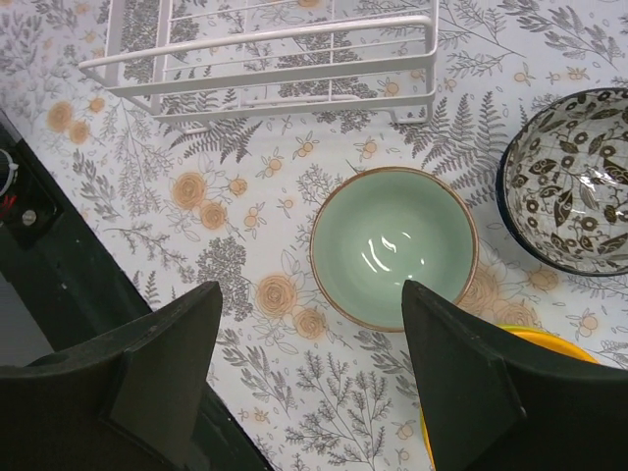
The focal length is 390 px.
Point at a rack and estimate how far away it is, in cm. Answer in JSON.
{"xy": [262, 58], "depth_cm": 39.5}
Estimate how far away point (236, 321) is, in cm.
37.0
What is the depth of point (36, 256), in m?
0.448
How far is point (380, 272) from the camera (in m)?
0.314
